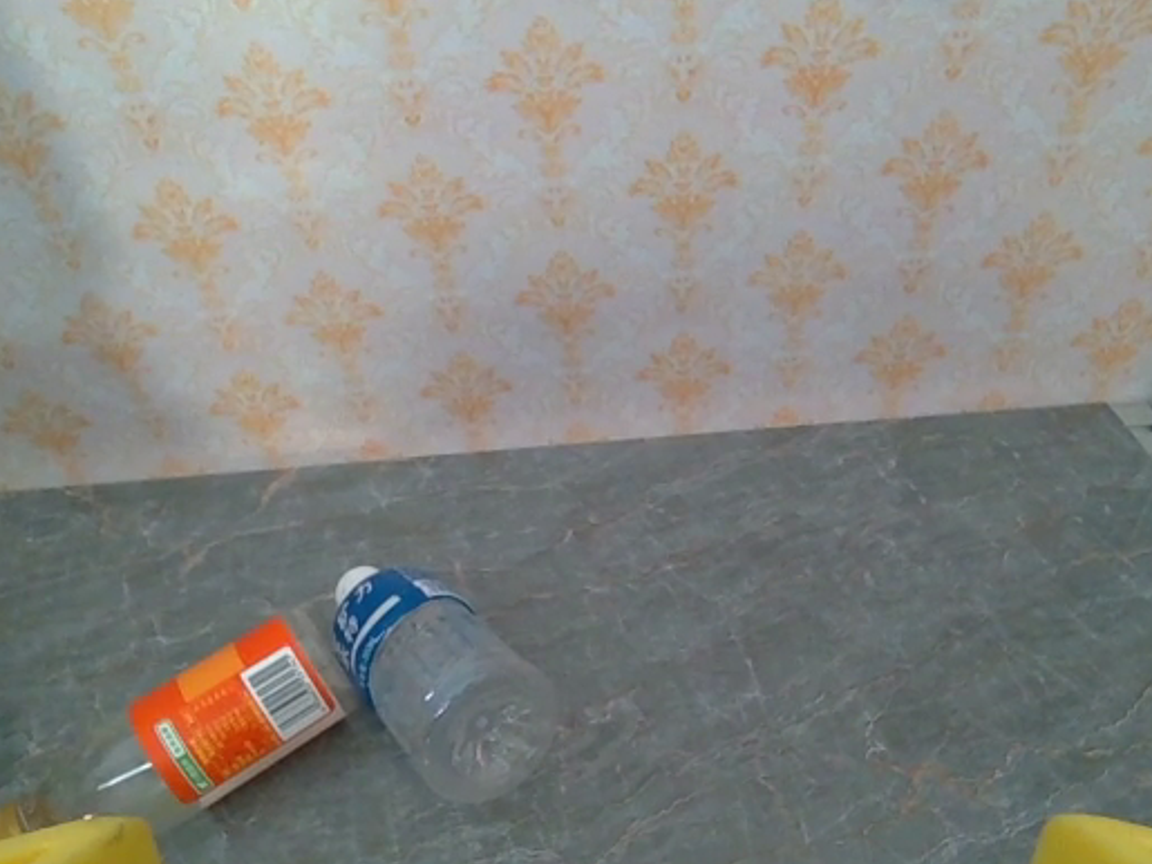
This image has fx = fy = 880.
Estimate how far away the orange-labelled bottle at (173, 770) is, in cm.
38.6
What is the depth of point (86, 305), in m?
0.526
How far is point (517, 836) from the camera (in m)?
0.386
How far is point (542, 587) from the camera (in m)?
0.494
